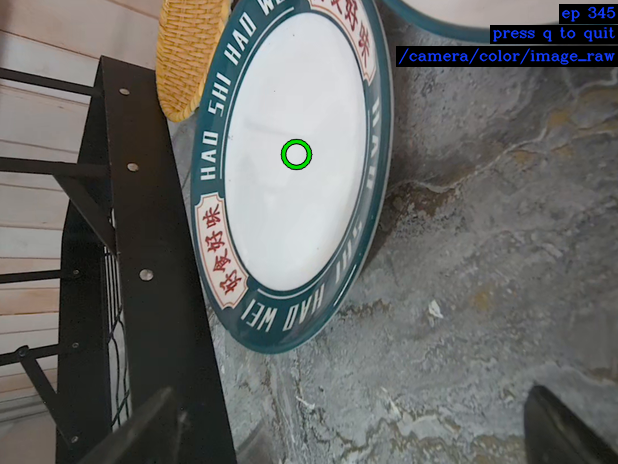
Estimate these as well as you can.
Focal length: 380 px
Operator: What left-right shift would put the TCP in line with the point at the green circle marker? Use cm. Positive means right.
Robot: -2.8
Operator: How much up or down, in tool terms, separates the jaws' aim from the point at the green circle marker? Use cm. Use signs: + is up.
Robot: 0.6
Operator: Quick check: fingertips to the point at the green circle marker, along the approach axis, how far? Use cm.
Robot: 14.9
